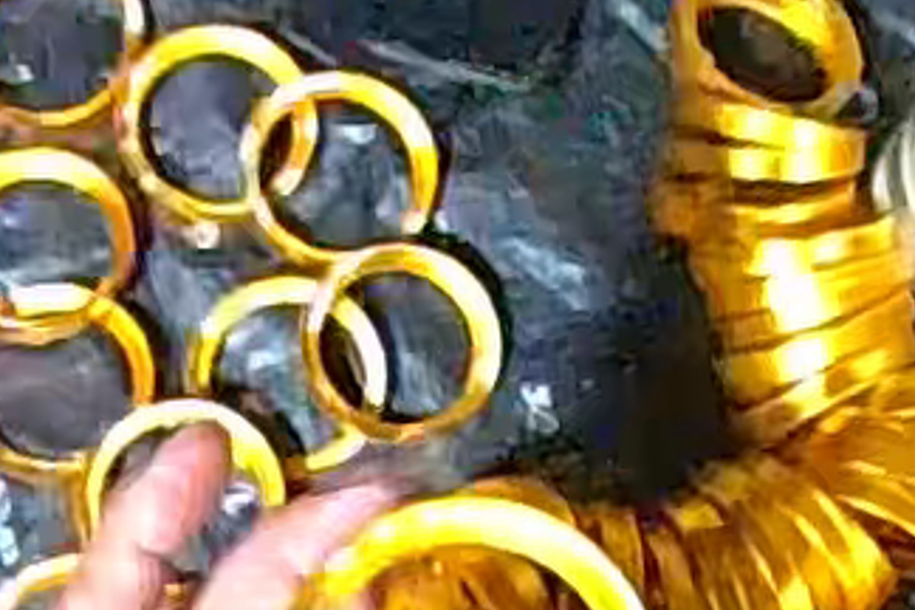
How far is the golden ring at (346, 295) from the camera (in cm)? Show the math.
Edges: (301, 341), (505, 342)
Physical size ≈ 7.4 cm
Apparent size = √((505 − 301)² + (342 − 341)²) = 204 px
Focal length ≈ 1760 px
Distance = focal length × physical size / apparent size = 1760 × 7.4 / 204 = 63.8 cm
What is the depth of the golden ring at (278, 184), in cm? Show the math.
Edges: (240, 167), (442, 167)
Physical size ≈ 7.4 cm
Apparent size = 442 − 240 = 202 px
Distance = focal length × physical size / apparent size = 1760 × 7.4 / 202 = 64.5 cm
